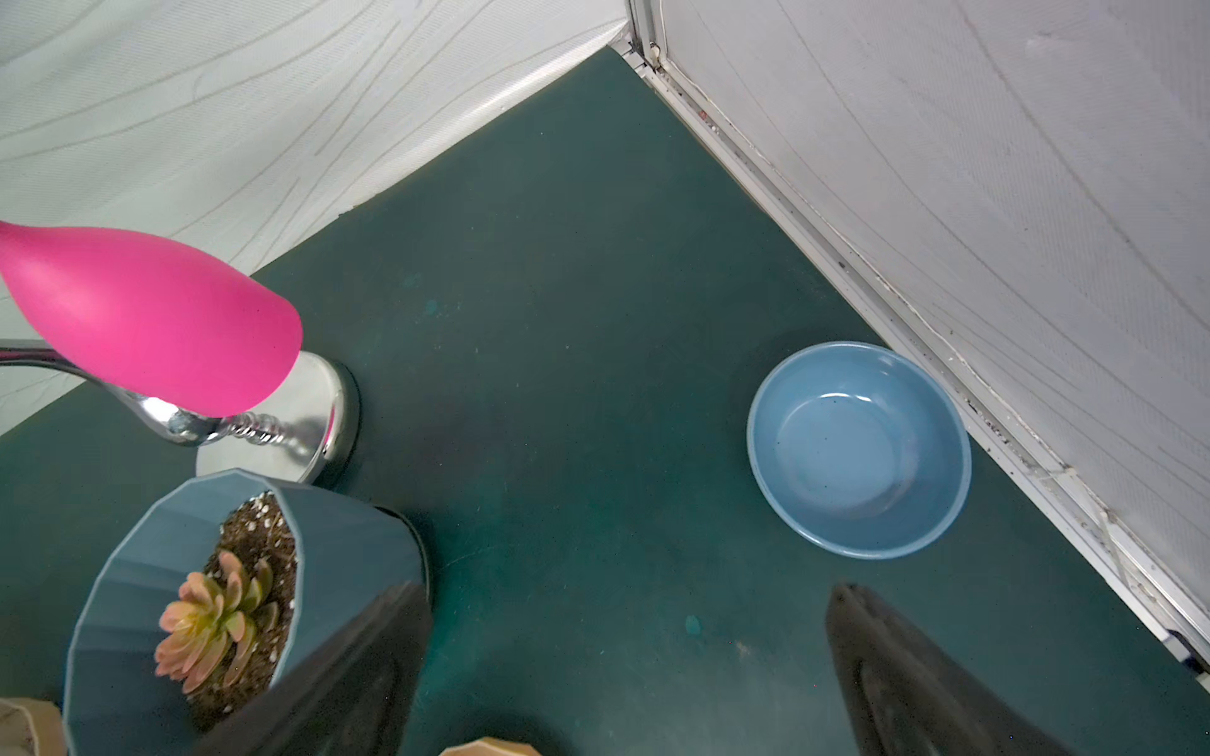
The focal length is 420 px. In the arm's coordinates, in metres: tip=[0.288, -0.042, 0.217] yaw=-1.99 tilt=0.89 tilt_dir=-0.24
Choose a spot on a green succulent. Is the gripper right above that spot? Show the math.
Green succulent: pixel (216, 618)
Spot straight below the gripper: (686, 584)
Gap right in the image: about -0.245 m
Gap up in the image: about -0.016 m
Image right, in the arm's axes = (cos(yaw), sin(yaw)) = (cos(-1.99), sin(-1.99)) = (-0.407, -0.913)
Image up, in the arm's axes = (-sin(yaw), cos(yaw)) = (0.913, -0.407)
Move = gap right * image right + gap up * image up = -0.245 * (-0.407, -0.913) + (-0.016) * (0.913, -0.407) = (0.085, 0.230) m
Target = tip + move = (0.288, -0.042) + (0.085, 0.230) = (0.373, 0.188) m
Distance to move = sqrt(0.085^2 + 0.230^2) = 0.245 m
Lined up (within 0.02 m)? 0.245 >= 0.02, so no
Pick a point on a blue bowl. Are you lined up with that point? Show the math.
Blue bowl: pixel (859, 450)
Spot straight below the gripper: (686, 584)
Gap right in the image: about 0.119 m
Gap up in the image: about 0.078 m
Image right, in the arm's axes = (cos(yaw), sin(yaw)) = (cos(-1.99), sin(-1.99)) = (-0.407, -0.913)
Image up, in the arm's axes = (-sin(yaw), cos(yaw)) = (0.913, -0.407)
Move = gap right * image right + gap up * image up = 0.119 * (-0.407, -0.913) + 0.078 * (0.913, -0.407) = (0.023, -0.140) m
Target = tip + move = (0.288, -0.042) + (0.023, -0.140) = (0.311, -0.182) m
Distance to move = sqrt(0.023^2 + (-0.140)^2) = 0.142 m
Lined up (within 0.02 m)? 0.142 >= 0.02, so no
